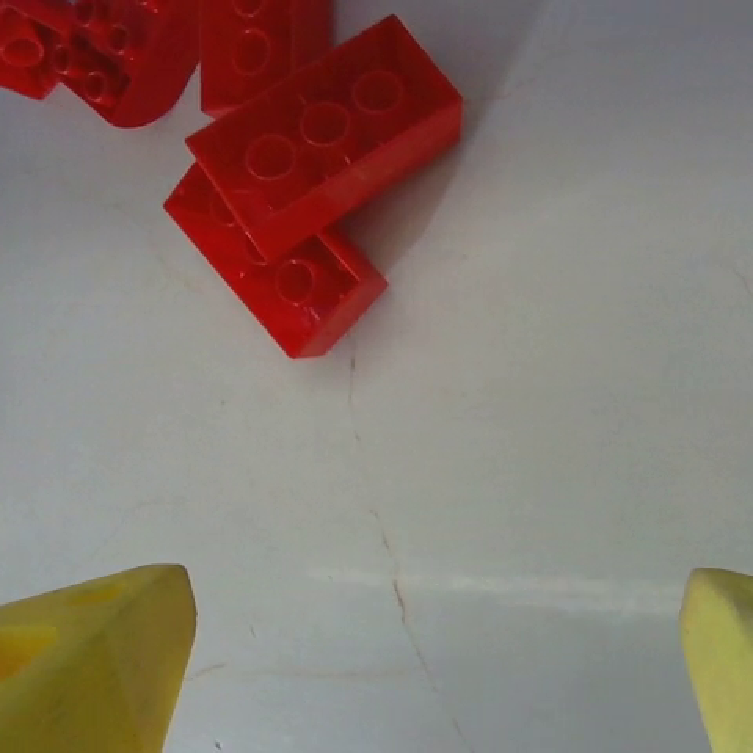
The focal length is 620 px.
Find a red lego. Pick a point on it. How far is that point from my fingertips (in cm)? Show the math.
Where the fingertips would meet: pixel (438, 597), depth ≈ 9.4 cm
Red lego: pixel (358, 118), depth ≈ 15.7 cm
Ahead = object depth − fingertip depth = 15.7 − 9.4 = 6.3 cm
Right of the fingertips ≈ -2.0 cm
Down from the fingertips ≈ -10.0 cm
Total distance = √(ahead² + right² + down²) = √(6.3² + (-2.0)² + (-10.0)²) = 12.0 cm
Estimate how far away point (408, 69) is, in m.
0.156
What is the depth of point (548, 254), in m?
0.170
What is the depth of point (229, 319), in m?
0.207
